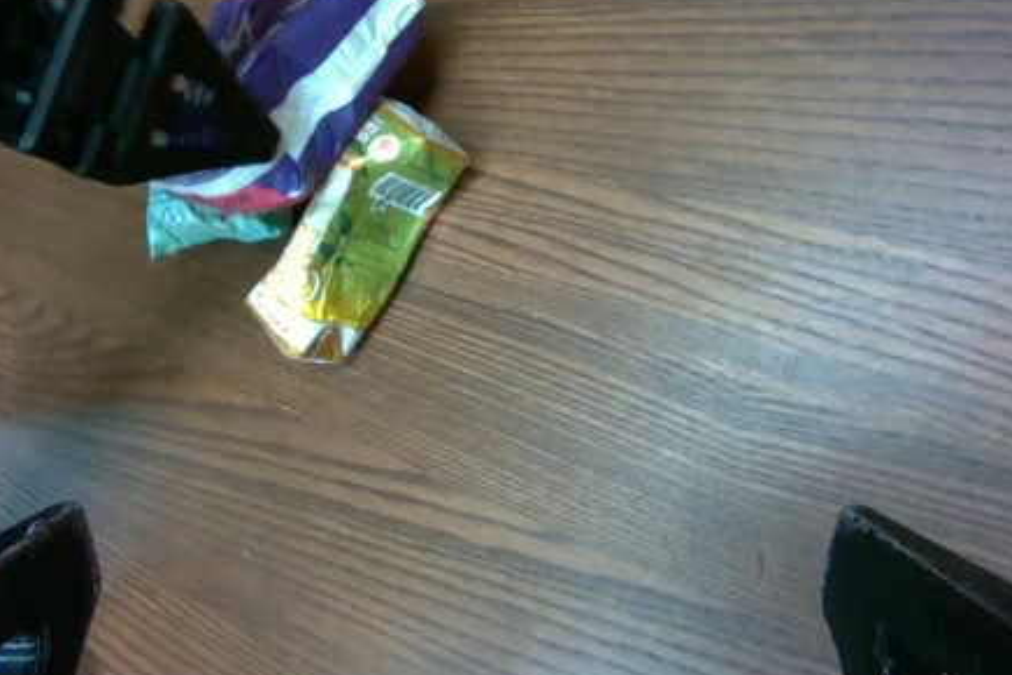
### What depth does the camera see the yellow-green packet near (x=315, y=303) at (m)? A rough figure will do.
The depth is 0.37 m.

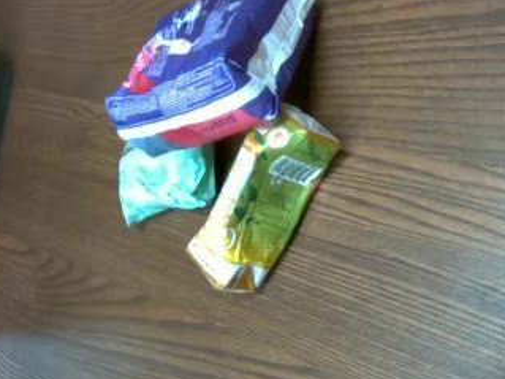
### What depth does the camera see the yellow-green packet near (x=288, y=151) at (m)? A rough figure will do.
The depth is 0.34 m.

